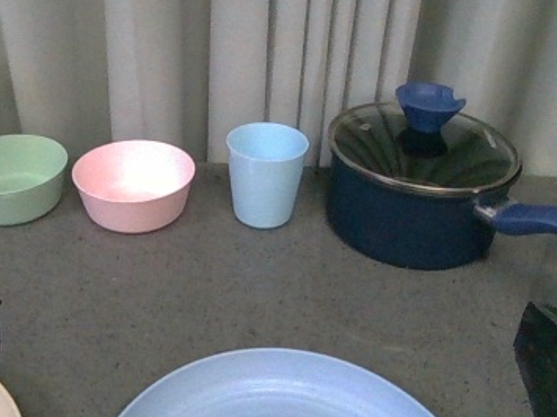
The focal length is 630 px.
**Question:** Is the spot at (x=488, y=39) further away from the camera than the spot at (x=243, y=300)? Return a boolean.
**Answer:** True

**Question:** At what distance from the camera does the spot at (x=292, y=204) appear? Answer in a sentence.
**Answer:** In camera coordinates, the spot at (x=292, y=204) has a depth of 59.9 cm.

**Question:** Compared with the spot at (x=179, y=118), is the spot at (x=60, y=265) closer to the camera? Return a boolean.
**Answer:** True

**Question:** Say the depth of the spot at (x=333, y=220). Use a full sentence.
**Answer:** The camera's distance to the spot at (x=333, y=220) comes out to 59.8 cm.

**Question:** How far into the scene is the spot at (x=418, y=240), counting from the camera? Answer in a sentence.
**Answer:** From where the picture was taken, the spot at (x=418, y=240) is about 54.3 cm away.

**Question:** Compute the norm of the vector from the spot at (x=243, y=300) to the spot at (x=179, y=118). Answer in a sentence.
**Answer:** The vector from the spot at (x=243, y=300) to the spot at (x=179, y=118) has a length of 25.1 cm.

